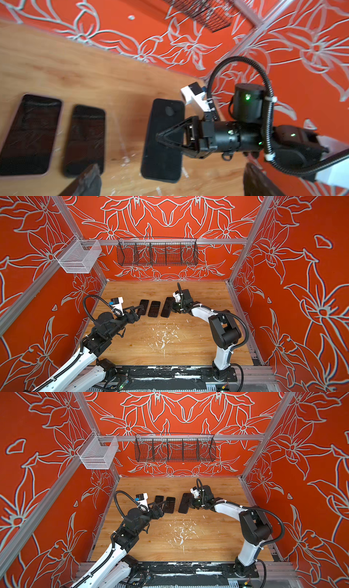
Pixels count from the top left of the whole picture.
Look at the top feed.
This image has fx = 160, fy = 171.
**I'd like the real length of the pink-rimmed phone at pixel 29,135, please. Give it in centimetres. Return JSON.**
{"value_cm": 14.1}

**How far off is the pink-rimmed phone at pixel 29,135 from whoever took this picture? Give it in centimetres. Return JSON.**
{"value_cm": 28.9}

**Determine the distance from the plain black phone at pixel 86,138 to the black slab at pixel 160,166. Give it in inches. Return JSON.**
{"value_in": 6.7}

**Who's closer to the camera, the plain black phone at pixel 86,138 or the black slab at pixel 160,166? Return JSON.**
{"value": "black slab"}

